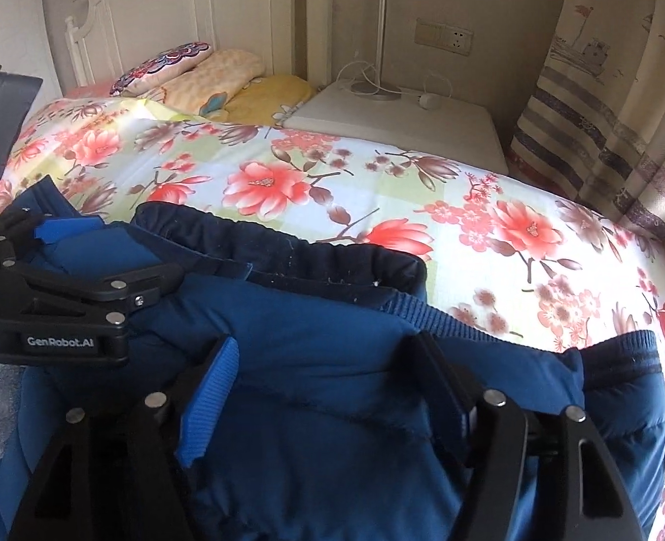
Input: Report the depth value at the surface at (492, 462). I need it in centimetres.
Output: 4.9 centimetres
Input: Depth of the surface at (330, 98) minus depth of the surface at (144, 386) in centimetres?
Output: 65.9 centimetres
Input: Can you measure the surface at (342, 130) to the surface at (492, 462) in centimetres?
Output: 68.4 centimetres
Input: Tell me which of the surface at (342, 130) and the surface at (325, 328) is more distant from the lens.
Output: the surface at (342, 130)
